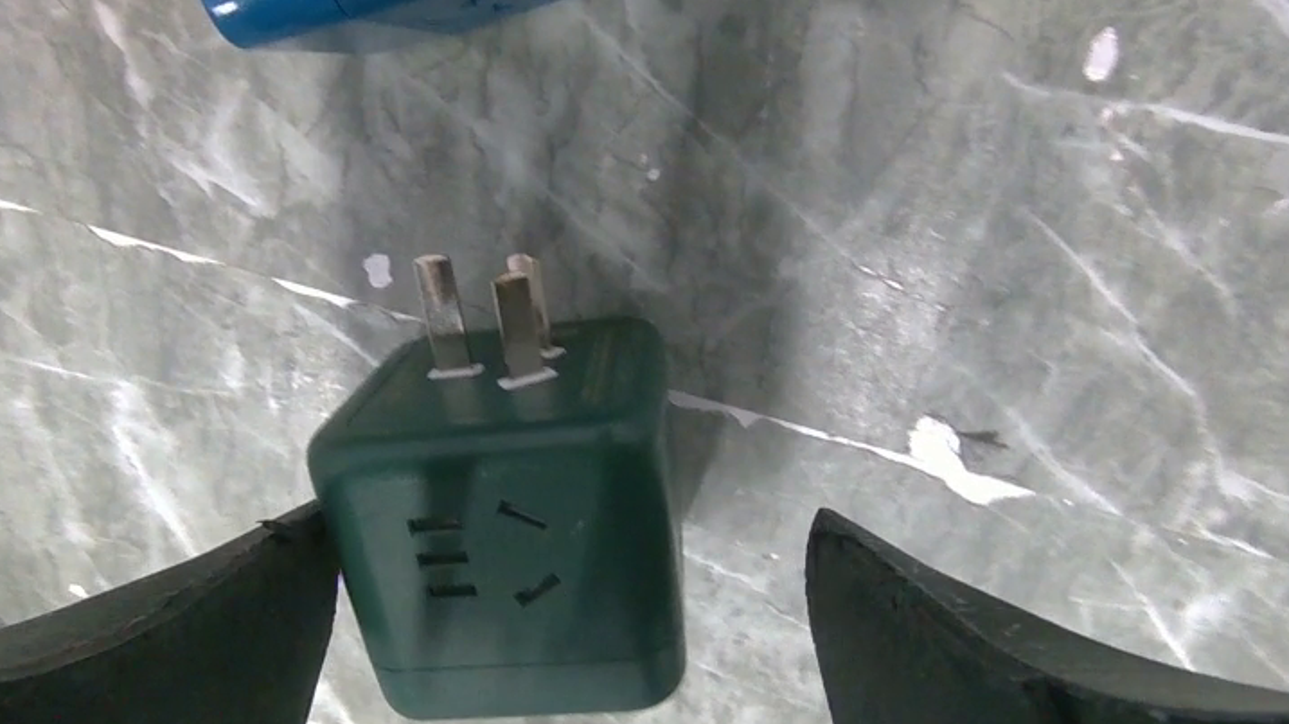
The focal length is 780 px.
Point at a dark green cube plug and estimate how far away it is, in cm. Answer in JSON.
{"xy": [493, 464], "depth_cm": 11.7}
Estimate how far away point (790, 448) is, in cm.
17.4
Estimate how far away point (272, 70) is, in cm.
14.8
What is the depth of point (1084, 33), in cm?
13.6
